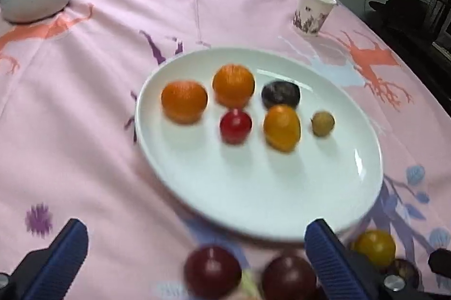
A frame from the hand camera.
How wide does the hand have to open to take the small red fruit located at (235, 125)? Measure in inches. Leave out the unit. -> 1.2
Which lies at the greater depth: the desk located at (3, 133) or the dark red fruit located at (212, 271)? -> desk
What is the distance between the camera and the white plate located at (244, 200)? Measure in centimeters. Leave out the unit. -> 24.6
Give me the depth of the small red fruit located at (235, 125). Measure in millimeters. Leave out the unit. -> 275
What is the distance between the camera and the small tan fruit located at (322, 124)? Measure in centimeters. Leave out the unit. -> 29.6
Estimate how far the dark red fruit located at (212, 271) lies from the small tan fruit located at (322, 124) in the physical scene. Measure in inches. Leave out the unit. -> 7.8
